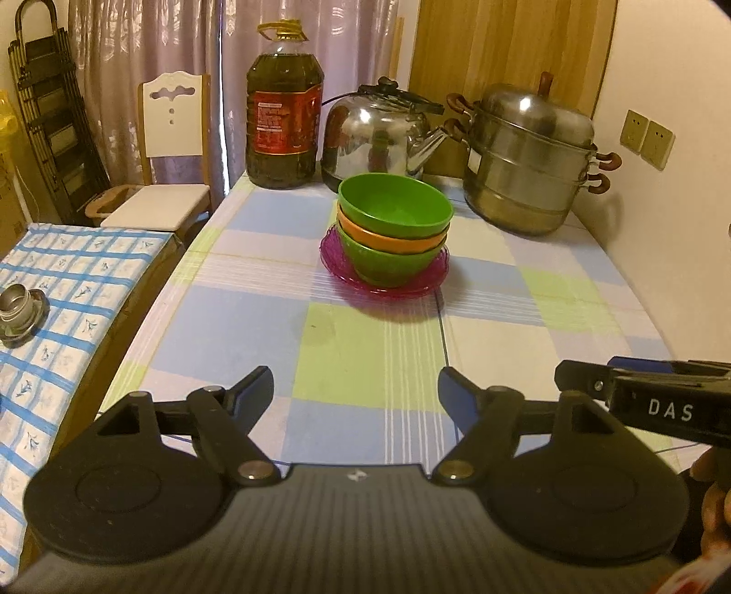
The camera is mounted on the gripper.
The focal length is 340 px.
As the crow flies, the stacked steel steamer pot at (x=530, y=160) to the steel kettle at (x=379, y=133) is twenty-nine centimetres.
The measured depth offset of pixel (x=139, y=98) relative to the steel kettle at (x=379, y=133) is fifty-four centimetres.
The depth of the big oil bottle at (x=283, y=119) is fifty-nine centimetres.
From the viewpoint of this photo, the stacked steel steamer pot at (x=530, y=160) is fifty-five centimetres away.
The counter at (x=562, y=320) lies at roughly forty-seven centimetres from the camera.
